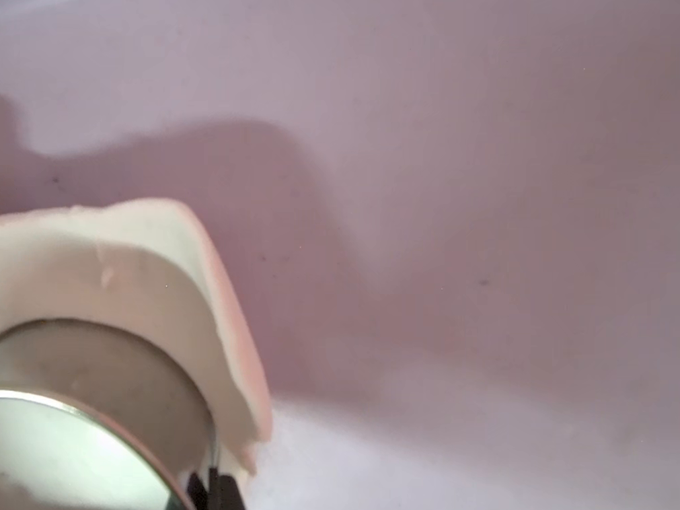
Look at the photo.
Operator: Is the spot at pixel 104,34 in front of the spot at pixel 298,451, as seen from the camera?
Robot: yes
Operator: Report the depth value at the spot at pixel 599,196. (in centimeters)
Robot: roughly 11 centimeters
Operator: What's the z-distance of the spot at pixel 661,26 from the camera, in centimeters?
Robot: roughly 11 centimeters
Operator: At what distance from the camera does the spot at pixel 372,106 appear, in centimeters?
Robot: roughly 10 centimeters
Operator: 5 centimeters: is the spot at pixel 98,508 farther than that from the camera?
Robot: yes
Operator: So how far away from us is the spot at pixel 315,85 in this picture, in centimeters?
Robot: roughly 10 centimeters
